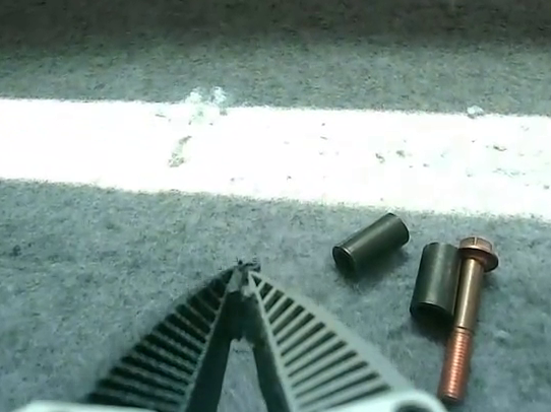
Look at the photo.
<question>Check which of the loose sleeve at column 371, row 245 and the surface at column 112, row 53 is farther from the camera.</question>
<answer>the surface at column 112, row 53</answer>
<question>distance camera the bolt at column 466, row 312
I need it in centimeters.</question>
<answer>19.8 centimeters</answer>
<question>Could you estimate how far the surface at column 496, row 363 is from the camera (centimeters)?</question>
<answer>19.4 centimeters</answer>
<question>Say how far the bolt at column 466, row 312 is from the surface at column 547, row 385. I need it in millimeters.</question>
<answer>41 millimeters</answer>
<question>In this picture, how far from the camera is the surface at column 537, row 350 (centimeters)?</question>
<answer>19.7 centimeters</answer>
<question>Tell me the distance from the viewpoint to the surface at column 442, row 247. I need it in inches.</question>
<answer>8.4 inches</answer>
